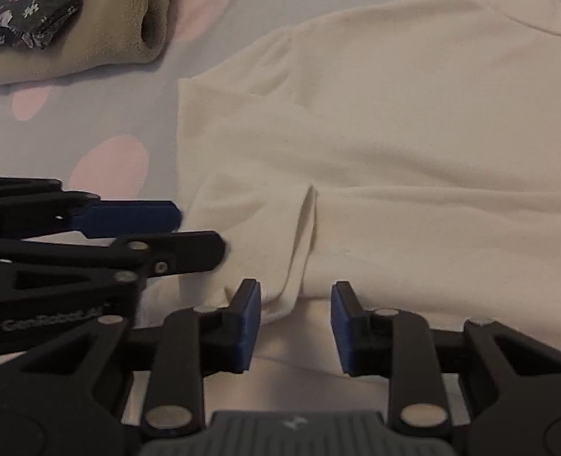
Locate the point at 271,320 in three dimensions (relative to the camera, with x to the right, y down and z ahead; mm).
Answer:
(-4, 43, 199)

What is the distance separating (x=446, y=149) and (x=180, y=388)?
18.6 centimetres

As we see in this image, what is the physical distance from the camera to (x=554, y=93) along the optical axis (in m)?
0.20

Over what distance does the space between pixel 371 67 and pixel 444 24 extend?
0.172 feet

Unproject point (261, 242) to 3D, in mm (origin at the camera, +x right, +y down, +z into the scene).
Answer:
(-9, 7, 207)

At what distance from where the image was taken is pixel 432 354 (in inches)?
3.14

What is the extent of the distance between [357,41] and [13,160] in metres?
0.32

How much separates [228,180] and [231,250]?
1.51 inches

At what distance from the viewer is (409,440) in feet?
0.17

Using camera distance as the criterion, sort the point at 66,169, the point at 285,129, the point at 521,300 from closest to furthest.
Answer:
the point at 521,300 < the point at 285,129 < the point at 66,169

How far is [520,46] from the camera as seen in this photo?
207mm

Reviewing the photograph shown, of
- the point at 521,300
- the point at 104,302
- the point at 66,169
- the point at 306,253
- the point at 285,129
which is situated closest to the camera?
the point at 104,302

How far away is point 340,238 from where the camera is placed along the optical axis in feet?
0.69

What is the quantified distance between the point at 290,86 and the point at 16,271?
185mm

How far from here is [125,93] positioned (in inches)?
12.11

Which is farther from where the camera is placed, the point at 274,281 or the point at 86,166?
the point at 86,166

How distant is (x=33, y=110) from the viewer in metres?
0.35

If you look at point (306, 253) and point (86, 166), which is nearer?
point (306, 253)

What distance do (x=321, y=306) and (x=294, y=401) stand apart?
52mm

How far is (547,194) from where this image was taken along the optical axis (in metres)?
0.18

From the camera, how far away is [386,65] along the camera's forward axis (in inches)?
9.36

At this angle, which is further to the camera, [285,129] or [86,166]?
[86,166]

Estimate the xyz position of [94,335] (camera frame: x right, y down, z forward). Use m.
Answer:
(-0.039, 0.023, 0.085)
